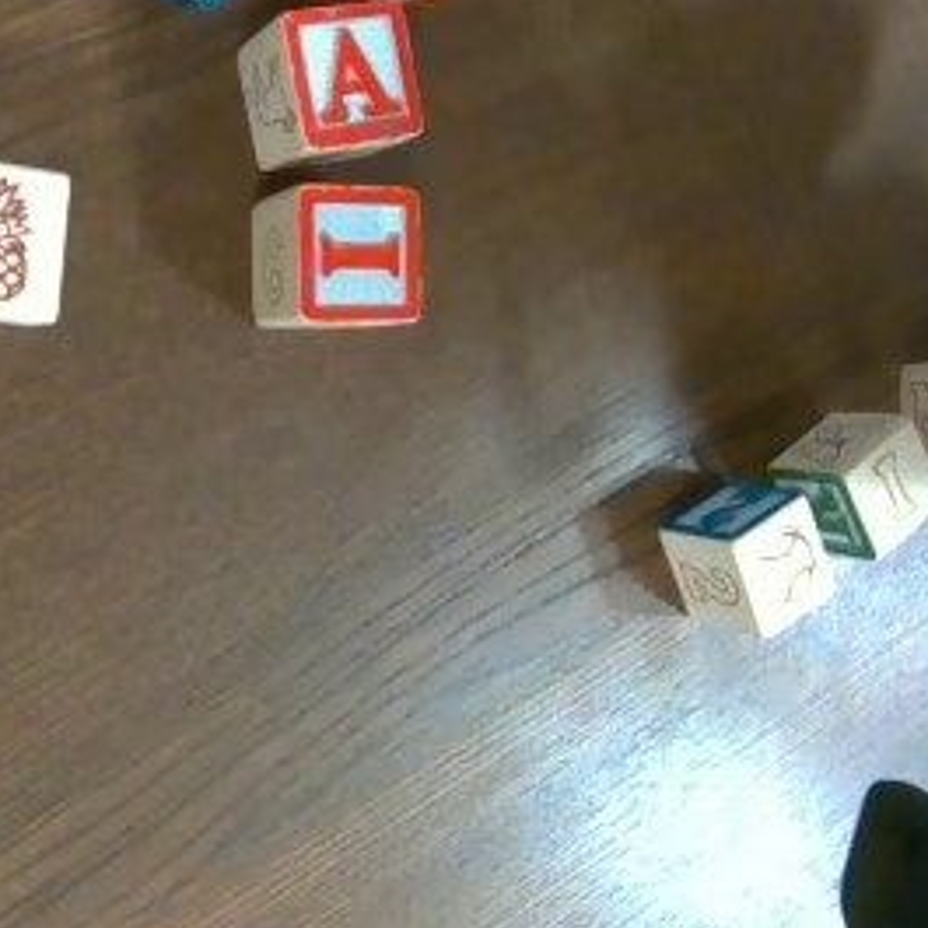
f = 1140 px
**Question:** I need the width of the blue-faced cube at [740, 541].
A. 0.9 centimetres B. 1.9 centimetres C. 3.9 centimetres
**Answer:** C

